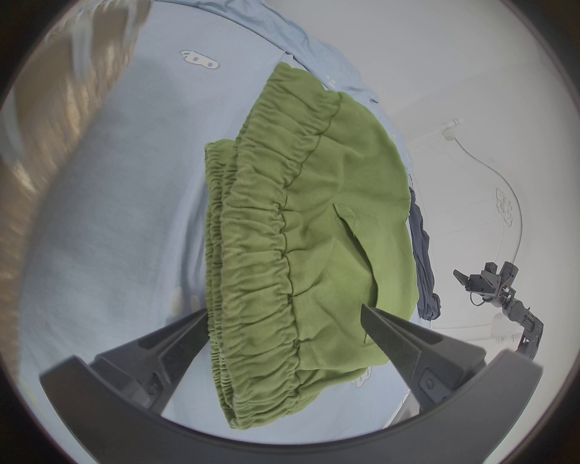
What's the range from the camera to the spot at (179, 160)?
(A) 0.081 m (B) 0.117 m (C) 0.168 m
(A) 0.081 m
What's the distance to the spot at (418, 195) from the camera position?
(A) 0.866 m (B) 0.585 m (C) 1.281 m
(A) 0.866 m
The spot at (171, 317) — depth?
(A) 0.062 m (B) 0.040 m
(A) 0.062 m
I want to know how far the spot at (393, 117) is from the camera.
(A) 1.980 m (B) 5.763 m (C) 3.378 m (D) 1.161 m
(D) 1.161 m
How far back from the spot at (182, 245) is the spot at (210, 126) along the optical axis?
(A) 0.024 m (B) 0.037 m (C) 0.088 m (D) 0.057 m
(A) 0.024 m
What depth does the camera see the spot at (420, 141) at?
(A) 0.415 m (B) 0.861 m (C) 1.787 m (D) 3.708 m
(B) 0.861 m
